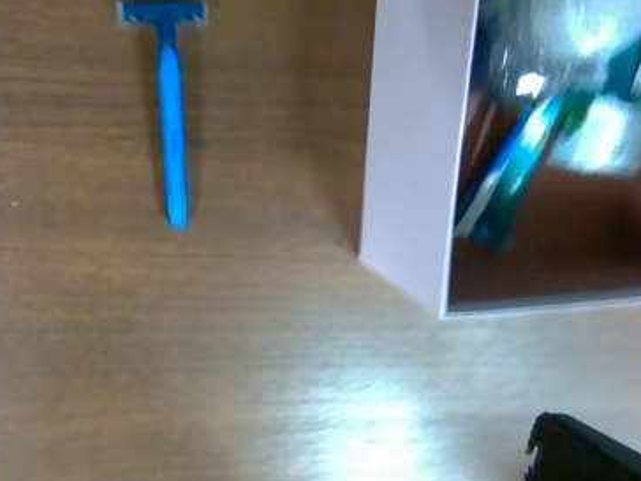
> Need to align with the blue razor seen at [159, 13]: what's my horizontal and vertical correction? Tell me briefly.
Go 2.0 in to the left and 2.0 in up.
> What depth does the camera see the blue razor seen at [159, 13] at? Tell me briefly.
It's roughly 10.9 in from the lens.
